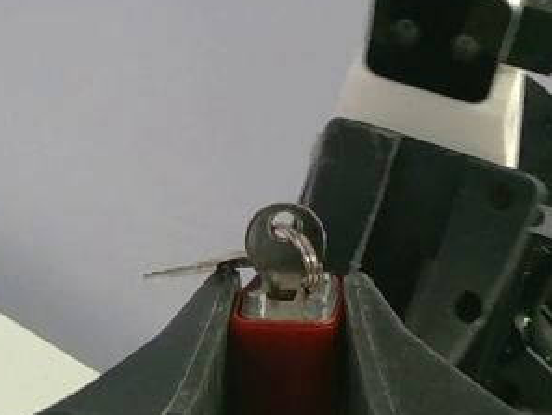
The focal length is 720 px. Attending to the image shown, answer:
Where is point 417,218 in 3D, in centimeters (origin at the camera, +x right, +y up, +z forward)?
(3.9, -0.3, 19.7)

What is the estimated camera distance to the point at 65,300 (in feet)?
2.306

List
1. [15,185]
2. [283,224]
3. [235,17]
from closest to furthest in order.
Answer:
[283,224] < [235,17] < [15,185]

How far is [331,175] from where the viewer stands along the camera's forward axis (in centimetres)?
19.9

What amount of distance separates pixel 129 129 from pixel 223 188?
0.101m

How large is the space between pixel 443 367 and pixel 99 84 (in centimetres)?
59.8

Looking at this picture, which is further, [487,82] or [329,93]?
[329,93]

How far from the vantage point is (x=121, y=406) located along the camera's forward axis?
0.082 metres

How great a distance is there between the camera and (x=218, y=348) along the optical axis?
10.7 cm

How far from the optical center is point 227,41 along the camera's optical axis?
24.96 inches

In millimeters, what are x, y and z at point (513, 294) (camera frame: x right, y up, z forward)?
(69, -25, 209)

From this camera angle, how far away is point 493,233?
0.188 metres

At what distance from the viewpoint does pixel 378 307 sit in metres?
0.122

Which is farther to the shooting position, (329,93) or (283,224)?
(329,93)

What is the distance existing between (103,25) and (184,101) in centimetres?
9.6

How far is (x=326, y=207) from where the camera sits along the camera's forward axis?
19.8 cm

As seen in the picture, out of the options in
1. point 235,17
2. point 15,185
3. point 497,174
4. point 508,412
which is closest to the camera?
point 508,412

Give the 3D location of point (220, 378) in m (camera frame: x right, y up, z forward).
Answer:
(-0.008, -0.026, 0.109)

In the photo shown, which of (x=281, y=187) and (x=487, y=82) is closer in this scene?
(x=487, y=82)

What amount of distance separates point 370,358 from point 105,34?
1.933 ft

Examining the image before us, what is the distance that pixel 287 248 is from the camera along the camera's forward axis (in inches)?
4.93

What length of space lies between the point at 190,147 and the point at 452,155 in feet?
1.582

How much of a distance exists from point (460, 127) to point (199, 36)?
1.482ft
